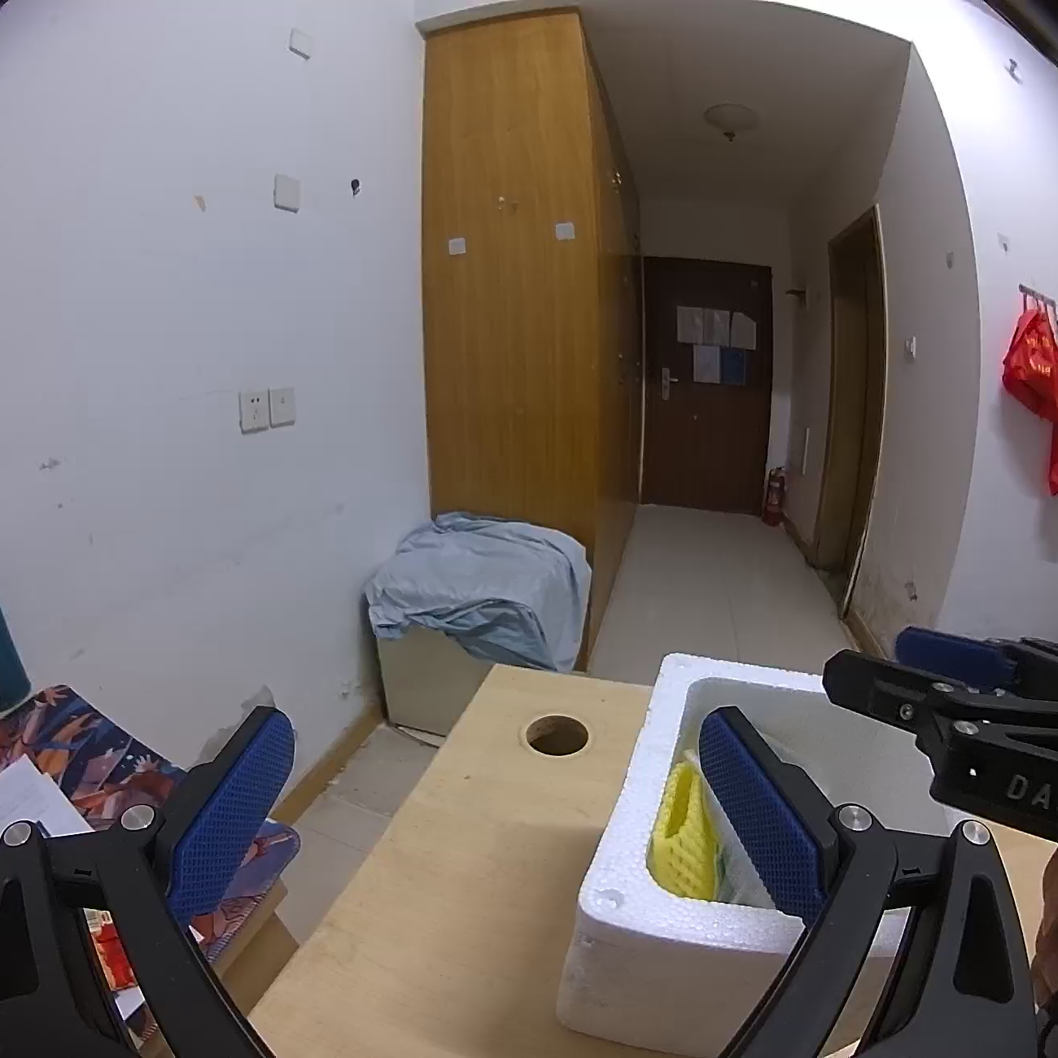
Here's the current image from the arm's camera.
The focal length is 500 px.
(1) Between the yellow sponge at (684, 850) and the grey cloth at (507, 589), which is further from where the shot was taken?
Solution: grey cloth
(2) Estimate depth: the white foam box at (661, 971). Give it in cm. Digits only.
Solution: 13.0
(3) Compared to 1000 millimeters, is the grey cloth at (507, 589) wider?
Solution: No.
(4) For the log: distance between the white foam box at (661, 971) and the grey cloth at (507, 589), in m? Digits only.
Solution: 1.193
